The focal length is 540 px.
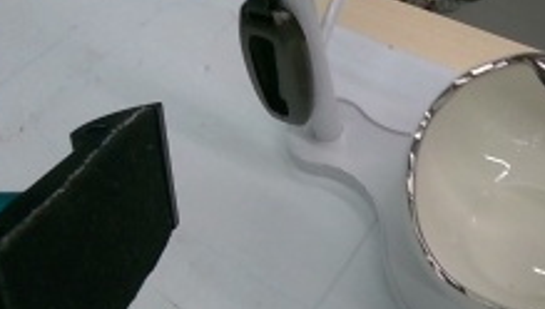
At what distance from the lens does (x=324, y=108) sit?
341 millimetres

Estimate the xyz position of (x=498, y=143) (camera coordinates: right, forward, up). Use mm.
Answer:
(125, 284, 5)

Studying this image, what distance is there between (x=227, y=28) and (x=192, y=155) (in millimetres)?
134

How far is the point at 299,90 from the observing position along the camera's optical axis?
30.1cm

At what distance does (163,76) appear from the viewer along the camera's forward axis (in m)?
0.455

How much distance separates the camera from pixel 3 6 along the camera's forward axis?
559 mm

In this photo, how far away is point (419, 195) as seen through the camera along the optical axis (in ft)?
0.820

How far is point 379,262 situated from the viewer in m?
0.319

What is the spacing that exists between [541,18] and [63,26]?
118.4cm

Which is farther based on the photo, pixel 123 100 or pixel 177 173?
pixel 123 100

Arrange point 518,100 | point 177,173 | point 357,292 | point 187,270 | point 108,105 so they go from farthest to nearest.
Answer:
point 108,105, point 177,173, point 187,270, point 357,292, point 518,100

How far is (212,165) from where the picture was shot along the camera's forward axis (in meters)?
0.390

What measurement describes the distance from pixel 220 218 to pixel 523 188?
0.621ft

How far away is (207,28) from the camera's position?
480 millimetres

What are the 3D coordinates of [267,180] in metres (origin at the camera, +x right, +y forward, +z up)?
(-0.002, 0.372, -0.017)

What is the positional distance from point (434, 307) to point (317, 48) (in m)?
0.154

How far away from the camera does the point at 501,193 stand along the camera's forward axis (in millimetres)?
296

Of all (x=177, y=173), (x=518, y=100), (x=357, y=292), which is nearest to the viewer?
(x=518, y=100)

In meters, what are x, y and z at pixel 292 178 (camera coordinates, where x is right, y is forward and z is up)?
(0.015, 0.369, -0.015)

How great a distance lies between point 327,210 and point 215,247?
0.237 feet

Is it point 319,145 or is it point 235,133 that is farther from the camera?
point 235,133

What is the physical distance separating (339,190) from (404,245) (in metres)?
0.064

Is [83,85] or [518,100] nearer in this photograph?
[518,100]
